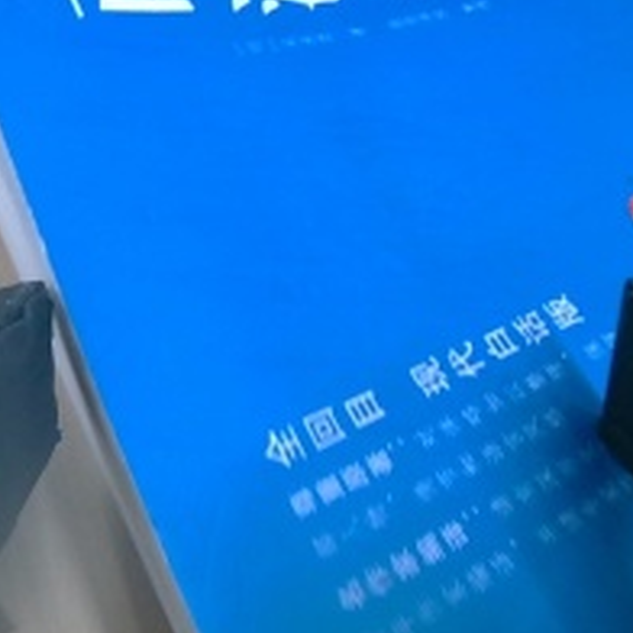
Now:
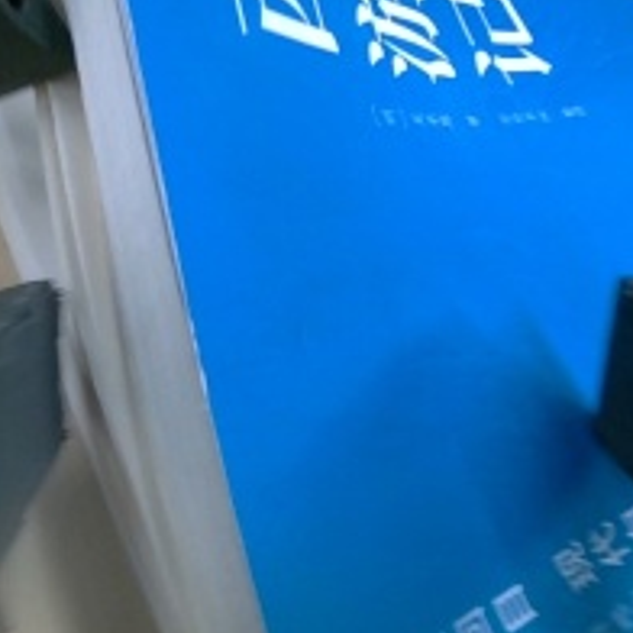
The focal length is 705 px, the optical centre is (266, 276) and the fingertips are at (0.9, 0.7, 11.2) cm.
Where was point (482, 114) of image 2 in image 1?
[370, 24]
